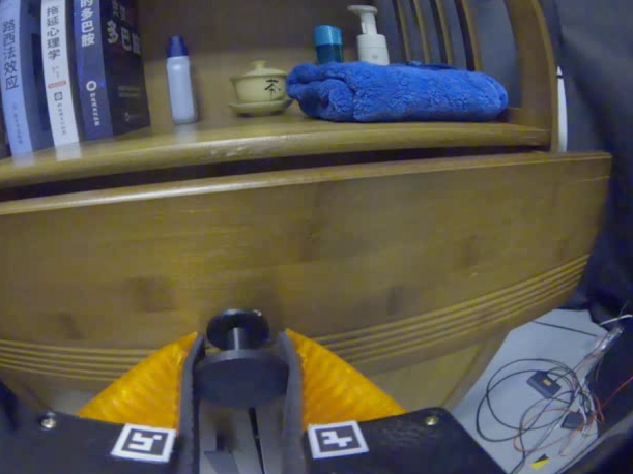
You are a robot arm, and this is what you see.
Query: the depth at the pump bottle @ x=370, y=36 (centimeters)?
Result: 40.2 cm.
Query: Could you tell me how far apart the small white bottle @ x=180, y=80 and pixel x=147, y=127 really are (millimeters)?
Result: 104 mm.
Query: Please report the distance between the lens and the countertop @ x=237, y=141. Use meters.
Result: 0.171 m.
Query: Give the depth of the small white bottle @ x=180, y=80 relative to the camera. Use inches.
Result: 14.1 in.
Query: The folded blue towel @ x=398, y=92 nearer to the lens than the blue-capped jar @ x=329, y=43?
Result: Yep.
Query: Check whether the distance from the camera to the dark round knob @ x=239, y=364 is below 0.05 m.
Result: Nope.
